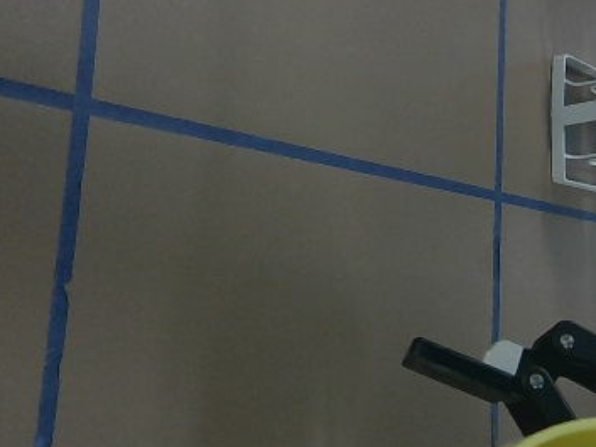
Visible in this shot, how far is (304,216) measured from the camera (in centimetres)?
55.7

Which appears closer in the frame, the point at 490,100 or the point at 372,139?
the point at 372,139

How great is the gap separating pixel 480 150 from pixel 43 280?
0.40m

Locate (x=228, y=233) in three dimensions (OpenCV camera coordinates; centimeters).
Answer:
(-4.4, 0.6, 51.6)

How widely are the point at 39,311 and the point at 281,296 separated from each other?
0.535 feet

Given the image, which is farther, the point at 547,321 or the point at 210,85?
the point at 547,321

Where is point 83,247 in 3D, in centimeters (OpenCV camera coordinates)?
(-11.9, 1.3, 45.4)

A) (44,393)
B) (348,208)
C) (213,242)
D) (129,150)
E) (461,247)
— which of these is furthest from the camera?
(461,247)

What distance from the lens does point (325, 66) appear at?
57.6cm

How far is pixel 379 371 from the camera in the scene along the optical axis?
59.5cm

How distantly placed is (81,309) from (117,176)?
78 mm

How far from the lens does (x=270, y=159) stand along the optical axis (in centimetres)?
54.0

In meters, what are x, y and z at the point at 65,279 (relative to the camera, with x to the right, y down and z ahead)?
(-0.127, 0.030, 0.446)

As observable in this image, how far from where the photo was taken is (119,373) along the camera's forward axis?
464 millimetres

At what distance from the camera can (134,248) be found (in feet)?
1.55

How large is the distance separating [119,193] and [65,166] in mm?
35

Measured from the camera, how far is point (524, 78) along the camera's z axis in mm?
740

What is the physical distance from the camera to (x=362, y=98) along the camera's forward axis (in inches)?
23.55

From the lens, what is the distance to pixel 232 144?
520 mm

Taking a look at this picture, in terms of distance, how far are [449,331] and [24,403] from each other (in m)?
0.35

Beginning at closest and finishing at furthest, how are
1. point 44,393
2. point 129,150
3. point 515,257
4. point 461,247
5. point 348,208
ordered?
point 44,393 → point 129,150 → point 348,208 → point 461,247 → point 515,257

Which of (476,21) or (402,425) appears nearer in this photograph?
(402,425)

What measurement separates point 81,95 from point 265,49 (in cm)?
13.9
